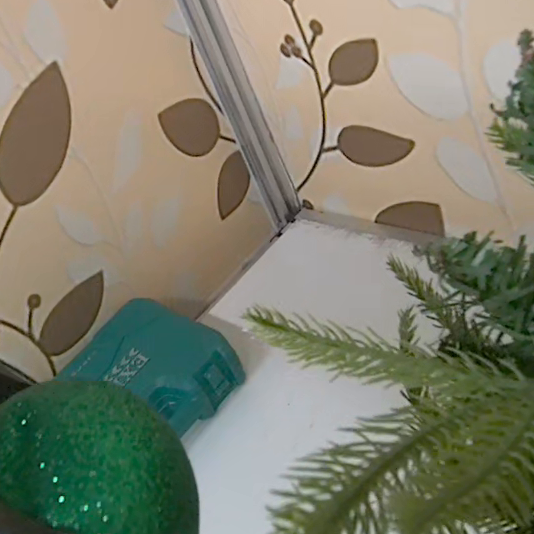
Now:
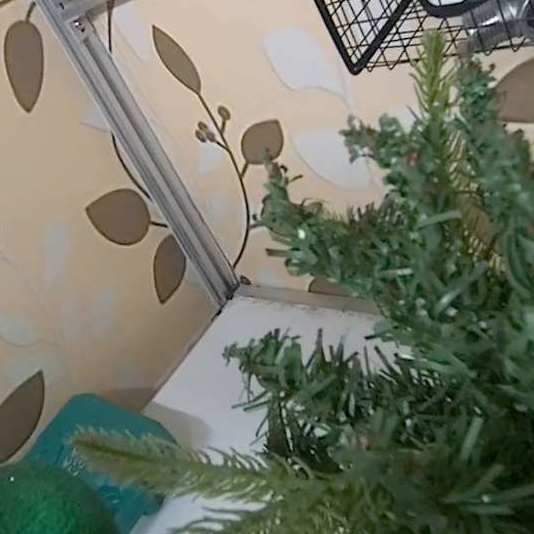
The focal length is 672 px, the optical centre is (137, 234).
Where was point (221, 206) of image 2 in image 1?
[295, 126]
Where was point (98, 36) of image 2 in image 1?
out of view
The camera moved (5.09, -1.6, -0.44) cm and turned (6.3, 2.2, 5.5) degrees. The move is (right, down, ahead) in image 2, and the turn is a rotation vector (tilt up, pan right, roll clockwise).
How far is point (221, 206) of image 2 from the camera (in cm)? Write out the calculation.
In image 1: (295, 126)
Lens distortion: small, but non-square pixels can throw off triangulation
Depth by eye ≈ 86.9 cm
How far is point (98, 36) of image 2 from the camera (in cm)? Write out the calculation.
In image 1: out of view, so can't triangulate
Depth by eye ≈ 82.7 cm
